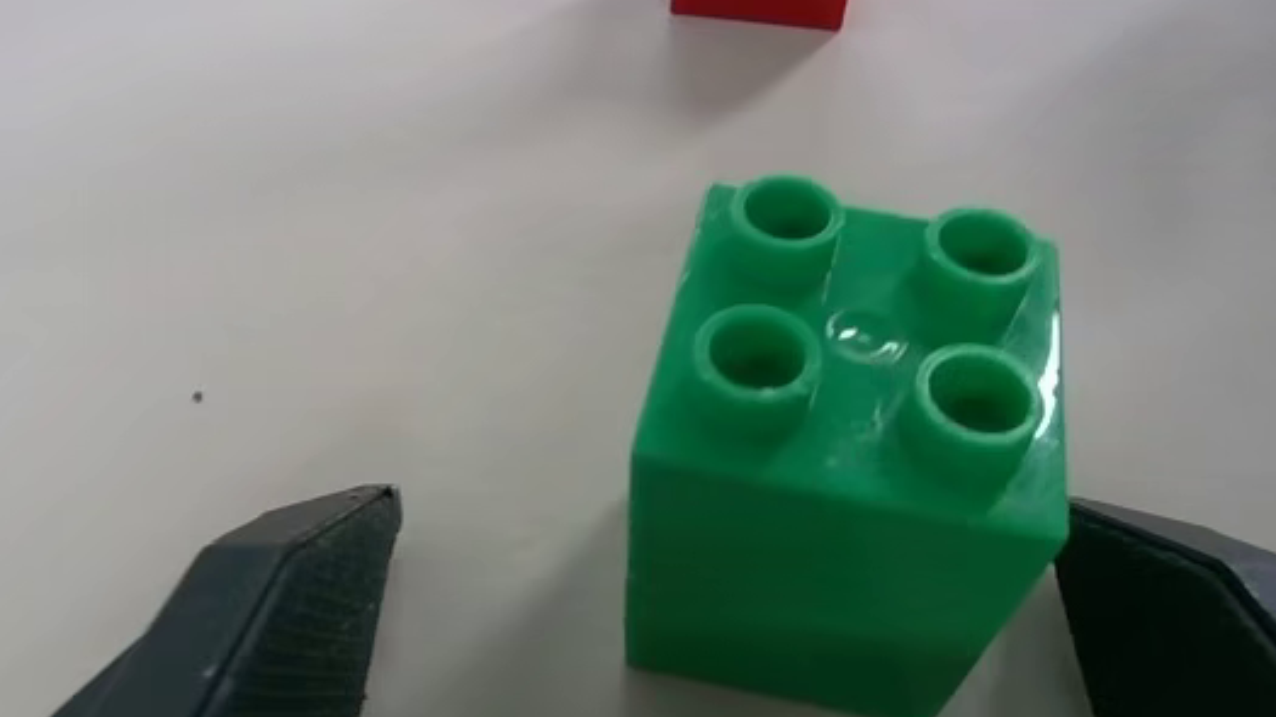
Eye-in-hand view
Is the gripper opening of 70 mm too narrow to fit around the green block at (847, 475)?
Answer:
No.
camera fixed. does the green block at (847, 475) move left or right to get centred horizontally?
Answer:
Left.
